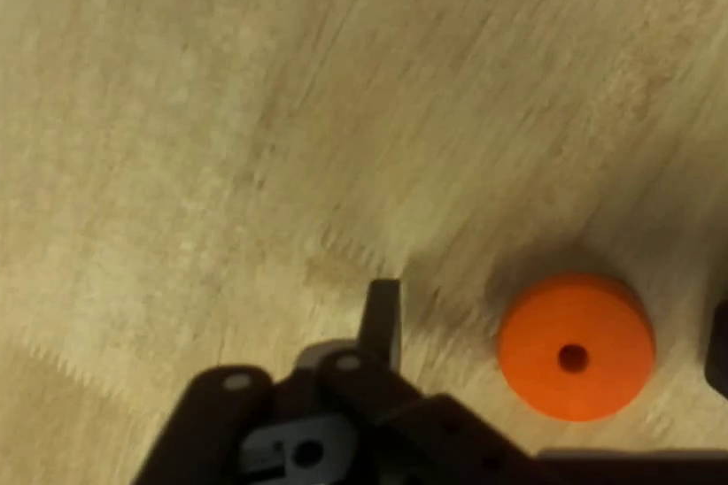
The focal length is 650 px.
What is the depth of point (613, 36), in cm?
14.0
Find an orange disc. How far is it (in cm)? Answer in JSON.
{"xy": [576, 326], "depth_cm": 15.1}
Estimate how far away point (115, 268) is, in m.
0.184
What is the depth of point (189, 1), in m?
0.157
